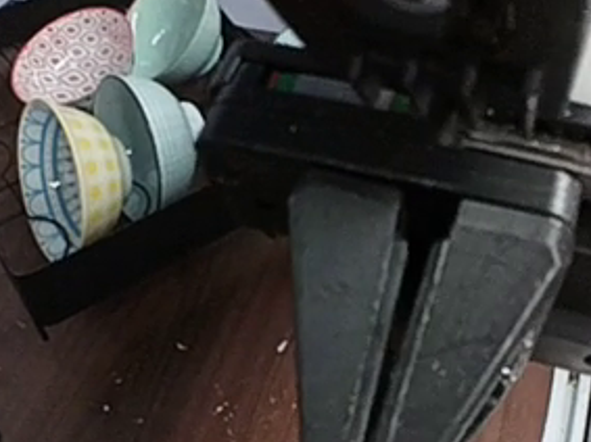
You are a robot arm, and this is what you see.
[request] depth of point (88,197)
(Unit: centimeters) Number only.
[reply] 43.7
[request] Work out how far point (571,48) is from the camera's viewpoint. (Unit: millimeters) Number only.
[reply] 64
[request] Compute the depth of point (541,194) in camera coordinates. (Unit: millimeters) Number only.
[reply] 111
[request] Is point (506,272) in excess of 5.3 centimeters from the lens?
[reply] Yes.
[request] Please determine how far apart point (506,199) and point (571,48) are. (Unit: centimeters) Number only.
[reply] 5.0
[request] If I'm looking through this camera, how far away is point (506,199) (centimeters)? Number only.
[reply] 11.2
